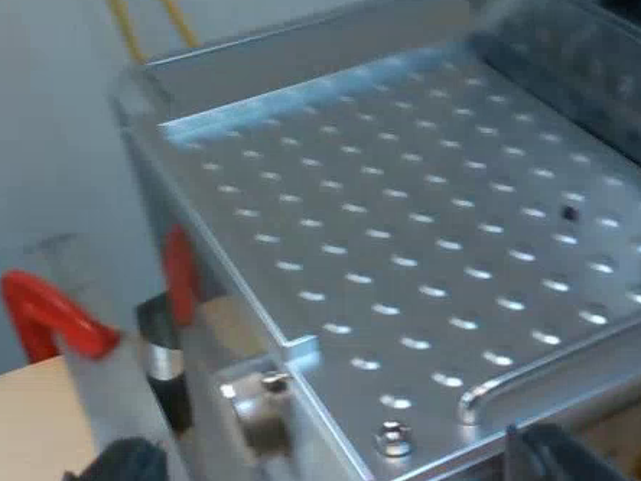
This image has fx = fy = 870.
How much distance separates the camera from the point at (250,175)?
34.3 cm

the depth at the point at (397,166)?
34.0 cm

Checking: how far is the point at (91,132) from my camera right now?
76.9 cm

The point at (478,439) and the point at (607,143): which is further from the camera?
the point at (607,143)

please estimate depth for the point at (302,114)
37.8 cm

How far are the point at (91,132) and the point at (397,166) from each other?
49.1 cm

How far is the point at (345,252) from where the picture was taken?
30.0 cm

